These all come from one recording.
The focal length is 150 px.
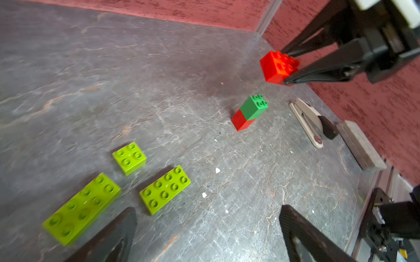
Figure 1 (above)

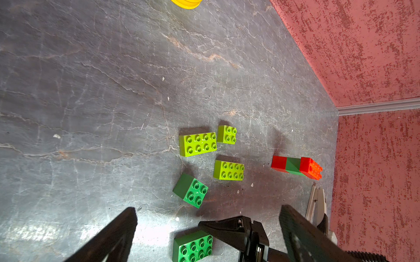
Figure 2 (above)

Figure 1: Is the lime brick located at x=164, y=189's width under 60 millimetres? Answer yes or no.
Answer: Yes.
